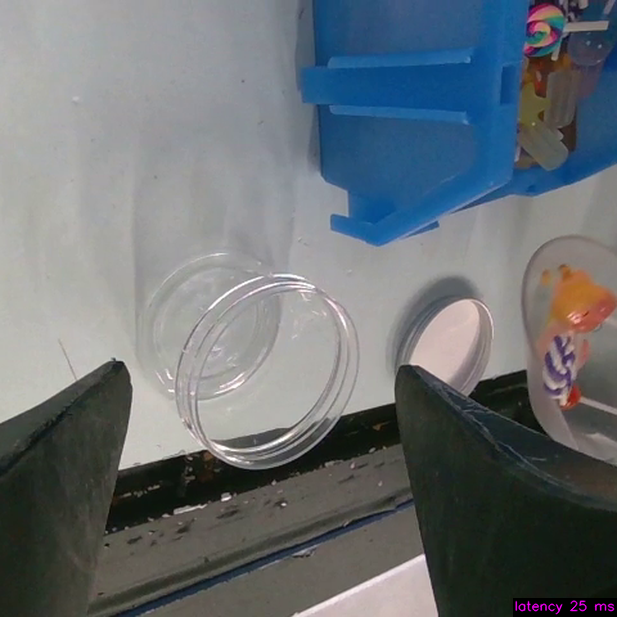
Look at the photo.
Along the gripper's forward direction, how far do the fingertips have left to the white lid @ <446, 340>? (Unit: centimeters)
~14.4 cm
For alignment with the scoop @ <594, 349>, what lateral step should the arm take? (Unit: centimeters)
Right 13.8 cm
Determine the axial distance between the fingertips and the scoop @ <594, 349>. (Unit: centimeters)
~5.1 cm
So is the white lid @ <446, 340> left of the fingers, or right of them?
Right
